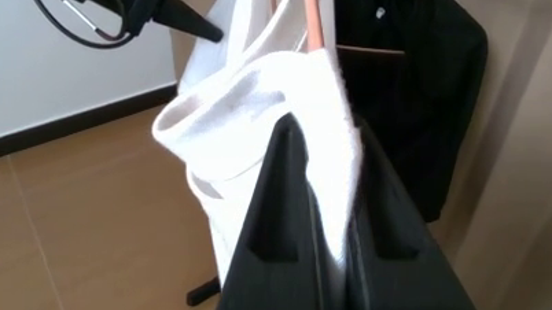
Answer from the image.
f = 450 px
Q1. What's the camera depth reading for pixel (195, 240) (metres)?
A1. 1.54

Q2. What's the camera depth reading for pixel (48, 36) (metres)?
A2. 1.62

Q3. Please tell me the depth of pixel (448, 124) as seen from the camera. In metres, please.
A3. 0.73

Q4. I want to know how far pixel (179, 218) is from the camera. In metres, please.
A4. 1.60

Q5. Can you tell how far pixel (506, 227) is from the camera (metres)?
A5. 0.85

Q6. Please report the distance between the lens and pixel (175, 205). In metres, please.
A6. 1.64

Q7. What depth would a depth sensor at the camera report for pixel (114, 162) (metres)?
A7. 1.78

